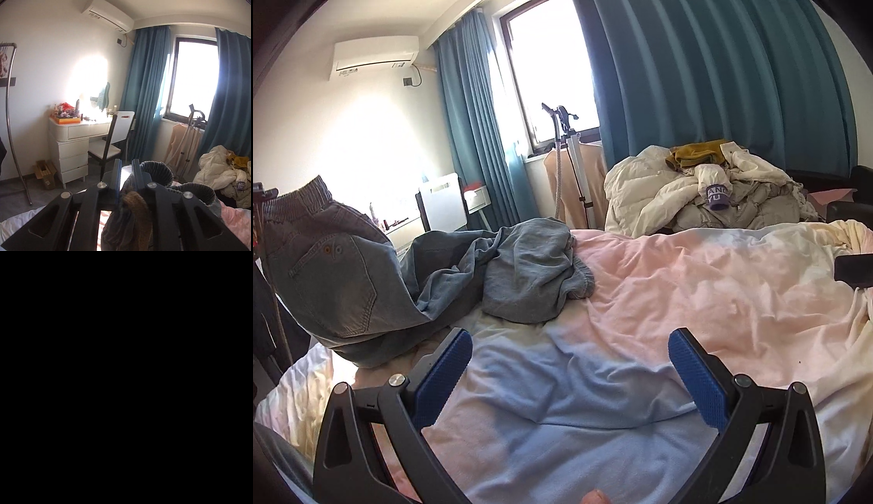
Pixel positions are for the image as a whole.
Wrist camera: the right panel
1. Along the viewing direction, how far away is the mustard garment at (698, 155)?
75.6 cm
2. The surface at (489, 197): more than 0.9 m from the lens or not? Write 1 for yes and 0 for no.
1
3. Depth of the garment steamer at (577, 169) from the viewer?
118.4 cm
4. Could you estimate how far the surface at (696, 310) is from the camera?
25.7 cm
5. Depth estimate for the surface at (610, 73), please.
102.4 cm
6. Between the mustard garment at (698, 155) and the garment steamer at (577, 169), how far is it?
62.8 cm
